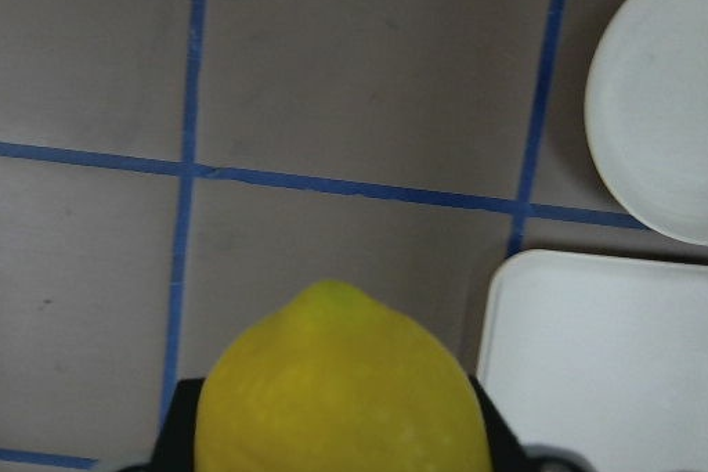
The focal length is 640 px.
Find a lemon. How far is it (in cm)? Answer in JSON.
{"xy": [338, 409], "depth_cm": 10.4}
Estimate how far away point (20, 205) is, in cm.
45.9
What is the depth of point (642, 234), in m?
0.461
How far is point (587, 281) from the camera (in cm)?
46.6
